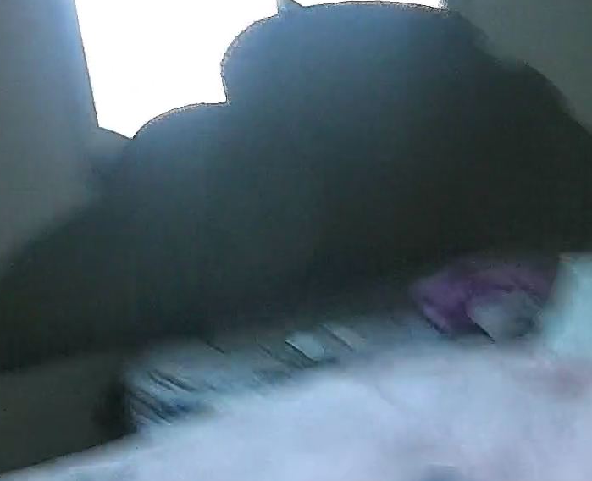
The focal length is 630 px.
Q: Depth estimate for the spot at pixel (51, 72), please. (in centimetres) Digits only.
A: 143.1
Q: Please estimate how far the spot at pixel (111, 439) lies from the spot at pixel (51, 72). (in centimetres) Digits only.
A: 91.5
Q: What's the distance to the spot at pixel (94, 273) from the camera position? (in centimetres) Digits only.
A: 143.6
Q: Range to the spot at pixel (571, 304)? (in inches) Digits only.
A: 37.2
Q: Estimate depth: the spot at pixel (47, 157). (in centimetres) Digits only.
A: 142.8
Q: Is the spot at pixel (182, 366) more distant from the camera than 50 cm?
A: Yes.
